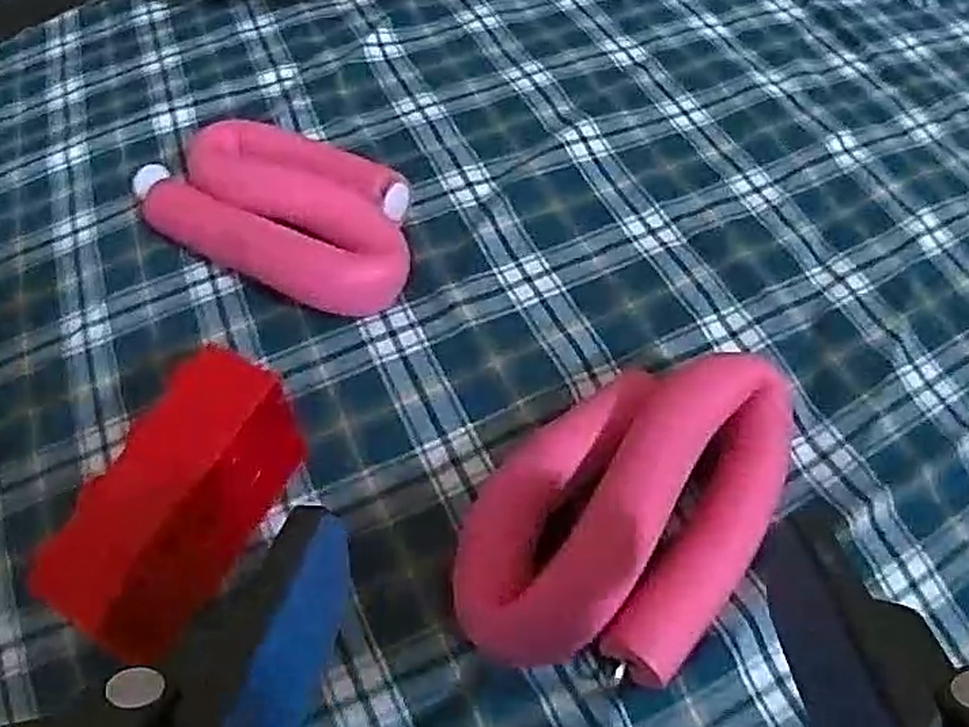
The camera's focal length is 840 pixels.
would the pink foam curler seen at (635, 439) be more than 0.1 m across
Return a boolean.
false

